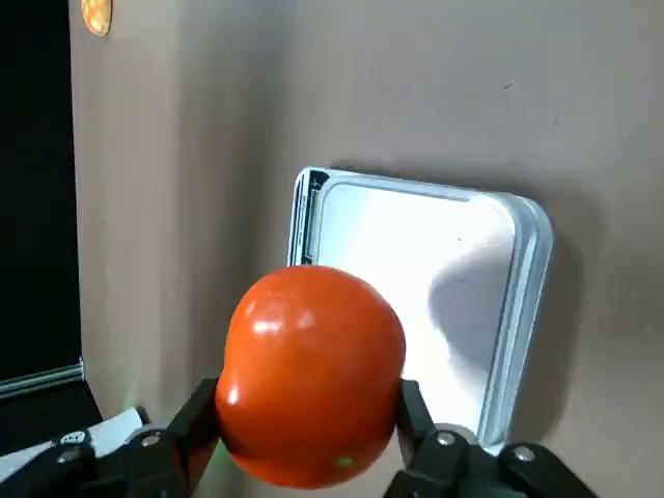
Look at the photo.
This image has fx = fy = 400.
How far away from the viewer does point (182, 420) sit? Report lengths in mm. approx. 114mm
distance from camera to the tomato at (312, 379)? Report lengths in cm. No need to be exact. approx. 13cm
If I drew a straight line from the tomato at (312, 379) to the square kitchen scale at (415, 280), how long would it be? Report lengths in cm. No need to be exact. approx. 11cm
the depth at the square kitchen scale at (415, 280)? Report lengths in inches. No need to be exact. approx. 9in
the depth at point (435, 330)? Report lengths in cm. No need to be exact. approx. 22cm
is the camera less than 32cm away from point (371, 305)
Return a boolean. true
